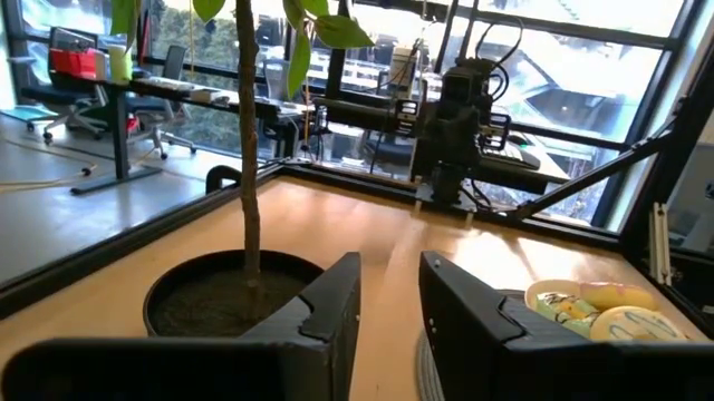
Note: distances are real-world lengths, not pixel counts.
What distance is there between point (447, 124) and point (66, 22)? 14 ft or so.
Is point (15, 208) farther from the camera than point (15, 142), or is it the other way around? Point (15, 142), I'd say.
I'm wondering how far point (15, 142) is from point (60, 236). Best guess: 7 ft.
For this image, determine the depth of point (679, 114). Roughly 2 ft.
